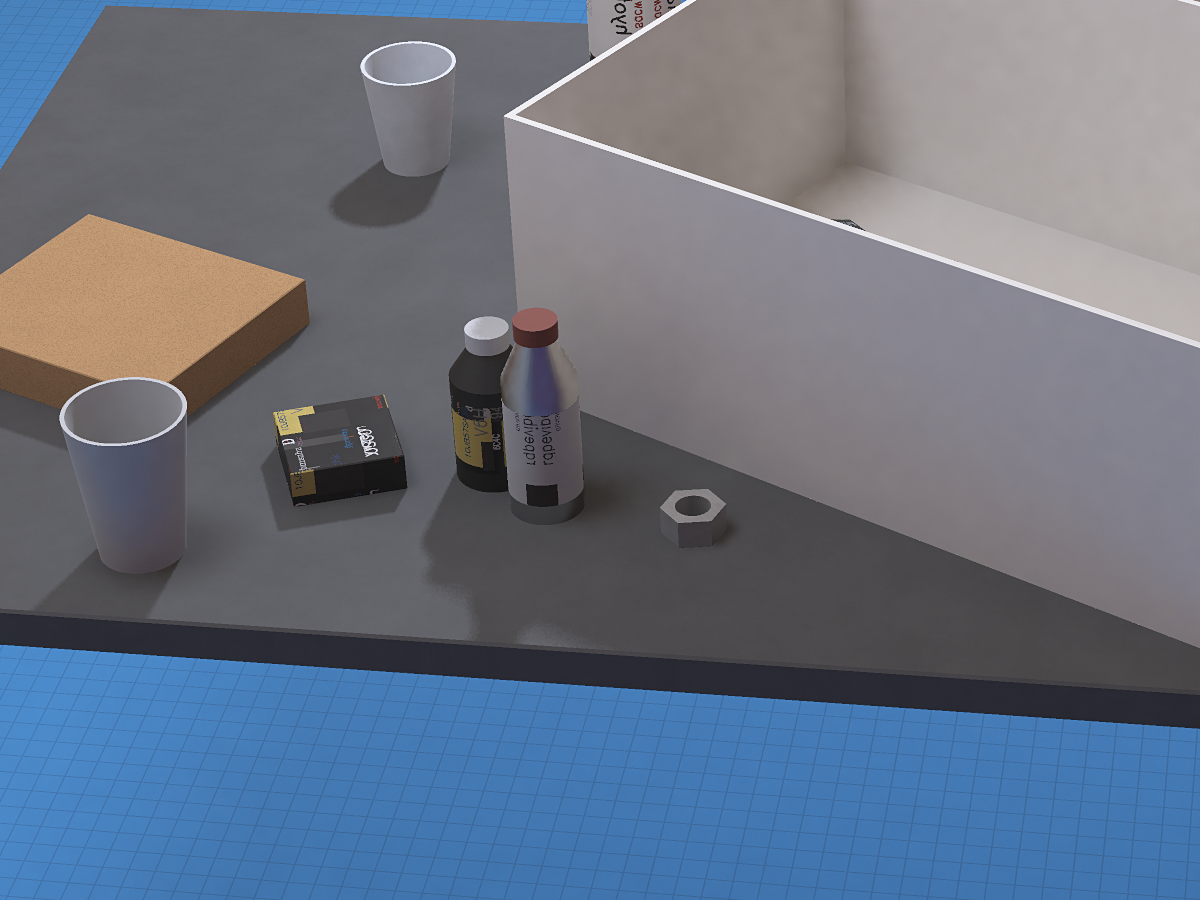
Along the camera's viewing axis, the spot at (361, 7) is 4.78 metres out.
Along the camera's viewing axis, the bottle seen at (541, 423) is 2.42 metres out.
Along the camera's viewing axis, the nut seen at (693, 518) is 2.42 metres out.
Along the camera's viewing axis, the box seen at (138, 314) is 2.64 metres out.
Along the camera's viewing axis, the spot at (684, 578) is 2.40 metres out.
Along the camera's viewing axis, the spot at (1124, 870) is 3.26 metres out.
